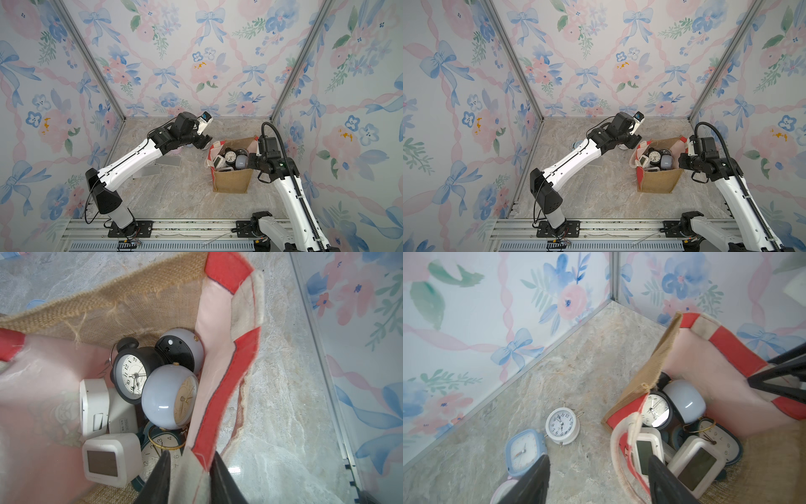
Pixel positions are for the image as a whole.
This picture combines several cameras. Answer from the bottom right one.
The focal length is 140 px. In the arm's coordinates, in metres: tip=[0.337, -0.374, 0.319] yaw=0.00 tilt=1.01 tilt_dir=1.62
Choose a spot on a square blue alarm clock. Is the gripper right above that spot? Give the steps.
Square blue alarm clock: pixel (524, 453)
Spot straight below the gripper: (612, 467)
Error right in the picture ≈ -0.217 m
Error up in the picture ≈ 0.031 m
Picture right, in the arm's axes = (cos(yaw), sin(yaw)) = (cos(0.00), sin(0.00)) = (1.000, 0.000)
Picture up, in the arm's axes = (-sin(yaw), cos(yaw)) = (0.000, 1.000)
Move = error right * picture right + error up * picture up = -0.217 * (1.000, 0.000) + 0.031 * (0.000, 1.000) = (-0.217, 0.031) m
New position = tip + move = (0.337, -0.374) + (-0.217, 0.031) = (0.120, -0.343) m
Length of the move = sqrt((-0.217)^2 + 0.031^2) = 0.219 m
Lined up (within 0.02 m)? 0.219 >= 0.02, so no
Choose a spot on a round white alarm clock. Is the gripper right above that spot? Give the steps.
Round white alarm clock: pixel (562, 425)
Spot straight below the gripper: (612, 467)
Error right in the picture ≈ -0.127 m
Error up in the picture ≈ 0.090 m
Picture right, in the arm's axes = (cos(yaw), sin(yaw)) = (cos(0.00), sin(0.00)) = (1.000, 0.000)
Picture up, in the arm's axes = (-sin(yaw), cos(yaw)) = (0.000, 1.000)
Move = error right * picture right + error up * picture up = -0.127 * (1.000, 0.000) + 0.090 * (0.000, 1.000) = (-0.127, 0.090) m
New position = tip + move = (0.337, -0.374) + (-0.127, 0.090) = (0.210, -0.284) m
Length of the move = sqrt((-0.127)^2 + 0.090^2) = 0.156 m
Lined up (within 0.02 m)? 0.156 >= 0.02, so no
